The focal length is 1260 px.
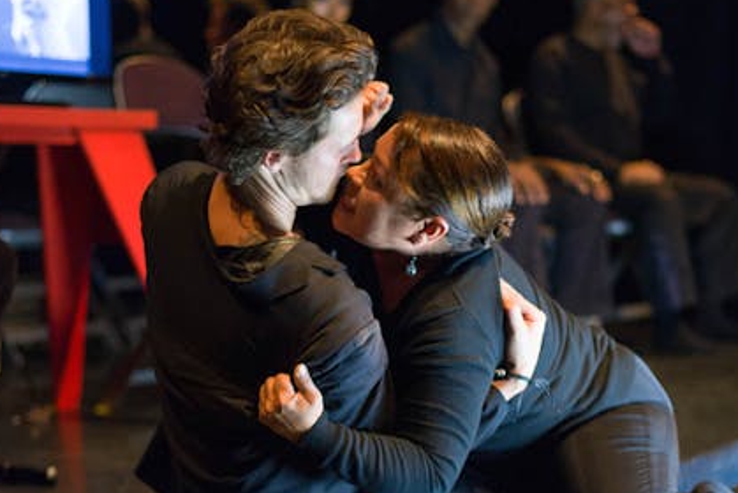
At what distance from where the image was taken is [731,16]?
5.40 metres

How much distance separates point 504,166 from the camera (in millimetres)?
1702

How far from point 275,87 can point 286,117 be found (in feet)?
0.13

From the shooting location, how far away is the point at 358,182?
172cm

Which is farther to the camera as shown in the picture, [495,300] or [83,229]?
[83,229]

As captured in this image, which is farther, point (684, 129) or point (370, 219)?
point (684, 129)

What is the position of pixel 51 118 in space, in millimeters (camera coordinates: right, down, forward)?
(-678, -273, 2682)

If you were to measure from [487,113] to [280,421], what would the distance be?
2.80 metres

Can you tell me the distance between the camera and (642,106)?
15.8 feet

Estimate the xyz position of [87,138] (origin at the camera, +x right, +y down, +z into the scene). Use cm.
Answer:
(-63, -24, 280)

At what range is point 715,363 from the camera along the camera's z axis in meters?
3.85

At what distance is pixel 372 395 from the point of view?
166 centimetres

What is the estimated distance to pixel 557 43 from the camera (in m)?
4.47

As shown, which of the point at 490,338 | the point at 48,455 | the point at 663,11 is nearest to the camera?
the point at 490,338

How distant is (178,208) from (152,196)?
0.28ft

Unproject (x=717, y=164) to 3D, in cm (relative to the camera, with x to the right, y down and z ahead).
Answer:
(153, -36, 553)

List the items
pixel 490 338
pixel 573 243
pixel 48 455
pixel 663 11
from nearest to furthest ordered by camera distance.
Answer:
pixel 490 338
pixel 48 455
pixel 573 243
pixel 663 11

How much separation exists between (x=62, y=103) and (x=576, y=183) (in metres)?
1.87

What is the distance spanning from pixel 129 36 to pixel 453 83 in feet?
3.61

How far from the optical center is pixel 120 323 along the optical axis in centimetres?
378

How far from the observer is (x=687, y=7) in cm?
543

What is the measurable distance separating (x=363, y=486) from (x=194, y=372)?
28 cm

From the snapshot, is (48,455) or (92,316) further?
(92,316)
